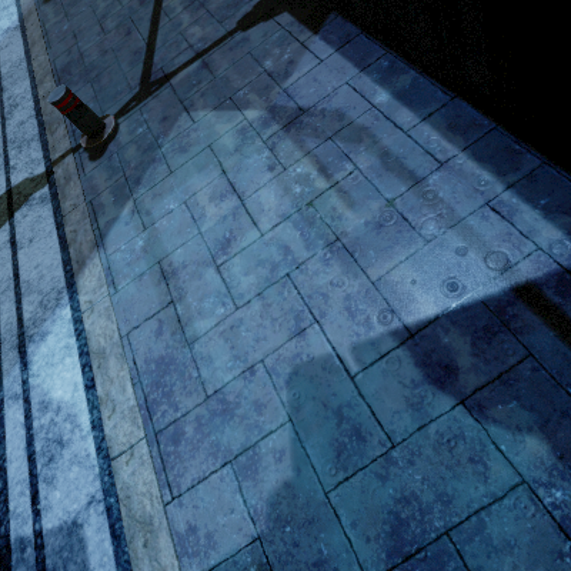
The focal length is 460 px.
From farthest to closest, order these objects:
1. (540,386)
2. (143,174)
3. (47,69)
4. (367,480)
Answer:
1. (47,69)
2. (143,174)
3. (367,480)
4. (540,386)

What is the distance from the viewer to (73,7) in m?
6.88

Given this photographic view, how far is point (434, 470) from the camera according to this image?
225 centimetres

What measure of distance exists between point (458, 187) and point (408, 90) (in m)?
1.00

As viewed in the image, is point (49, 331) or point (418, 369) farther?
point (49, 331)

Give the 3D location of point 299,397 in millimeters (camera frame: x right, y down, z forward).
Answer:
(80, 631, 2688)

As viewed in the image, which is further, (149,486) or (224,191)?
(224,191)

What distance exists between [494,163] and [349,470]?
2.00m

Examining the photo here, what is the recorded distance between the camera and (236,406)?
2832 mm

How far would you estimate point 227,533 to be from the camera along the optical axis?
254cm

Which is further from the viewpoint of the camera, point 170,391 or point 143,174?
point 143,174

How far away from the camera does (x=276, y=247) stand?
3.21 m

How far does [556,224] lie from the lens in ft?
8.13

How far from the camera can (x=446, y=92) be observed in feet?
10.4

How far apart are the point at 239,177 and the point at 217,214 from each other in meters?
0.37

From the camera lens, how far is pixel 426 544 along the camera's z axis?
2154mm

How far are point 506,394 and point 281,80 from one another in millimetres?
3145

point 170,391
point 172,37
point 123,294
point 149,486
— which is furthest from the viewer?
point 172,37

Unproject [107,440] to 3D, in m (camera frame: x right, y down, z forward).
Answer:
(-1.16, 0.99, 3.09)

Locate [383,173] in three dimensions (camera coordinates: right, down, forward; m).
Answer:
(0.68, -0.78, 3.10)

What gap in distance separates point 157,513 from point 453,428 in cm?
172

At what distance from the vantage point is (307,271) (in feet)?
9.91

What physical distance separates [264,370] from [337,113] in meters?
2.07
